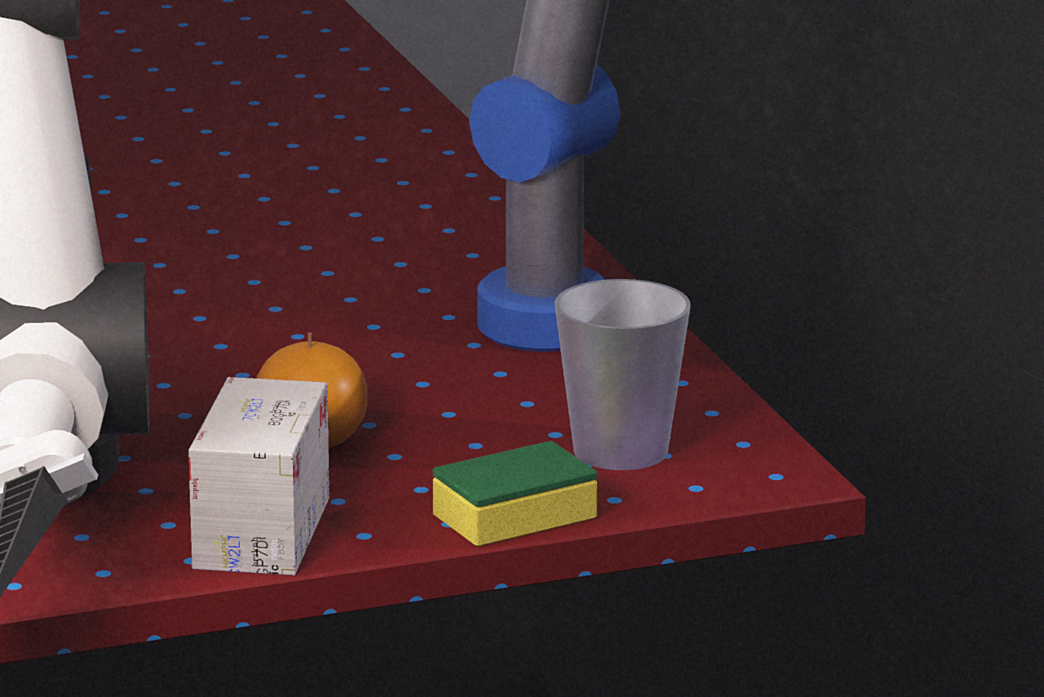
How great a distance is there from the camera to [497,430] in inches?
109.54

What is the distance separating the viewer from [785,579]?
3.743m

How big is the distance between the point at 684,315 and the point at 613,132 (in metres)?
0.253

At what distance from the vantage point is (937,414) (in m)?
3.371

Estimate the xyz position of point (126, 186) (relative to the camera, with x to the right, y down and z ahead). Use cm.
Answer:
(-31.0, -12.7, 323.2)

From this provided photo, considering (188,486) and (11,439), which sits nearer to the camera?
(11,439)

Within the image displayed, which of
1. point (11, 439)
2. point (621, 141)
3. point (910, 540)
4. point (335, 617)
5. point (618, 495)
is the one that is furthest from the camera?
point (335, 617)

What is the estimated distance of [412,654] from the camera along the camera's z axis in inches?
178.47

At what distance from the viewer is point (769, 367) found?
3.714m

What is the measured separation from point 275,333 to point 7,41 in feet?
1.665

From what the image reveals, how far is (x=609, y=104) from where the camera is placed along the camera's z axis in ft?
9.489

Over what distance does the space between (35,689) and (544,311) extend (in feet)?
5.556

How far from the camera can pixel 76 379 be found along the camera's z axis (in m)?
2.494

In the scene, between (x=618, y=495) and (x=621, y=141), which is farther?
(x=621, y=141)

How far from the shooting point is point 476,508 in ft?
8.524

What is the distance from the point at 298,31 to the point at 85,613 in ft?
3.830

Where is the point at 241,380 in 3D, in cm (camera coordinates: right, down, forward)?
(-18.0, 2.1, 264.8)
